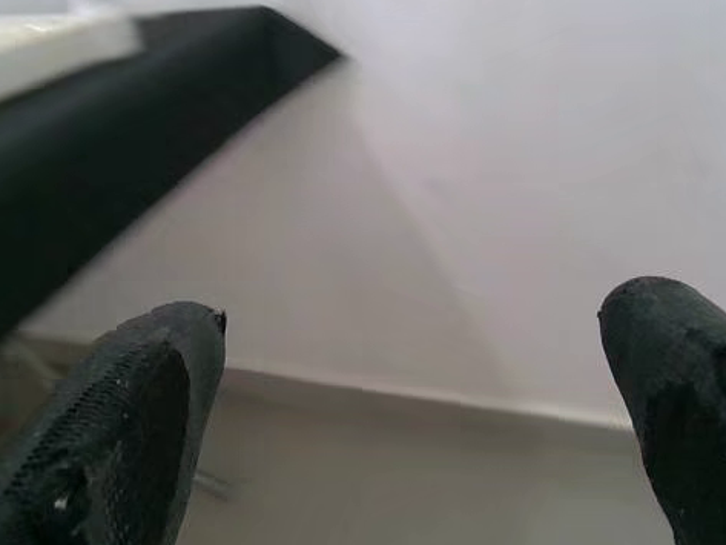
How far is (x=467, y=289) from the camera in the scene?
836mm

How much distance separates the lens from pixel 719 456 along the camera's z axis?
69 mm

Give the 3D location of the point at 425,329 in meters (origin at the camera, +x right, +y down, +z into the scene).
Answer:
(0.089, 0.080, 0.895)

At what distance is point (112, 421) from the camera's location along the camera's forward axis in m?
0.069

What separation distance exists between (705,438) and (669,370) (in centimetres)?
1.0

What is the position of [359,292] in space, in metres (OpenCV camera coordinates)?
(-0.005, 0.028, 0.892)

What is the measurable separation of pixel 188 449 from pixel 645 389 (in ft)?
0.204

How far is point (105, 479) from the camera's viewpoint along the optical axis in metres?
0.065

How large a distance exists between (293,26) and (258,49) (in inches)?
1.92

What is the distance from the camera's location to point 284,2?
68.7cm

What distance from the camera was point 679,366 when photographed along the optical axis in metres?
0.077

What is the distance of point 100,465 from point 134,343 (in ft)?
0.061

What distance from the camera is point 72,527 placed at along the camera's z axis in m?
0.061

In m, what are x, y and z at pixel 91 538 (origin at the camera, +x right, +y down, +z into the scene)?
(-0.027, 0.027, 0.063)

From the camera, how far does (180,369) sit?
81mm

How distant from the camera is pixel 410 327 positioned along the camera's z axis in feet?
2.960
